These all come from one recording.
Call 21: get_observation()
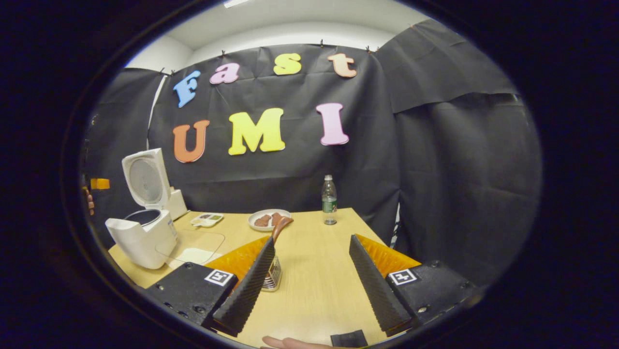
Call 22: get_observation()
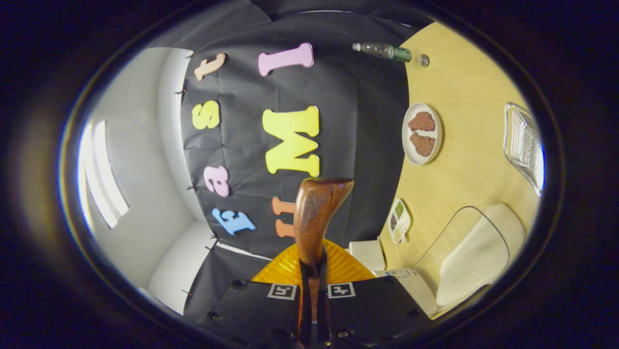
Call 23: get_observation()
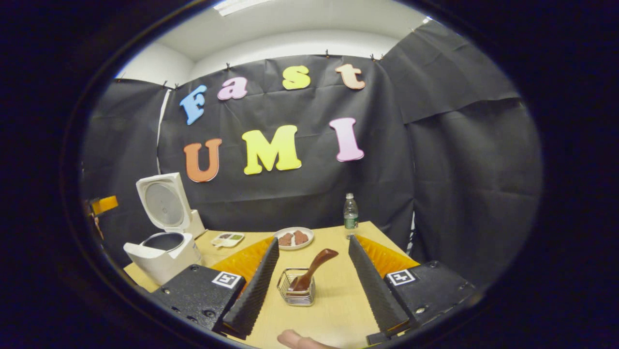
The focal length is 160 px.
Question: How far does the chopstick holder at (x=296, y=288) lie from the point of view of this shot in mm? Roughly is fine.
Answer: 270

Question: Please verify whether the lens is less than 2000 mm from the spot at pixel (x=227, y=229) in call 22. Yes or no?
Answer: Yes

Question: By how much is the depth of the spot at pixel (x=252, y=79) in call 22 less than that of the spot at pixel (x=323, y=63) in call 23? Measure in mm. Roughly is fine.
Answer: 291

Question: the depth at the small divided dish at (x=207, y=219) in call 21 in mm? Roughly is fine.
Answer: 638

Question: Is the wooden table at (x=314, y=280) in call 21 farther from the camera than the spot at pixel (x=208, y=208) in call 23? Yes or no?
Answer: No

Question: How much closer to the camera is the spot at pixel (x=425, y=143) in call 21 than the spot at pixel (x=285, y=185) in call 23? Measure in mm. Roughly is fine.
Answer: 251

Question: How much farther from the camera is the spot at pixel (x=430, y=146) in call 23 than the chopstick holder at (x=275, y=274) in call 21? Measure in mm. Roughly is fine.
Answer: 393

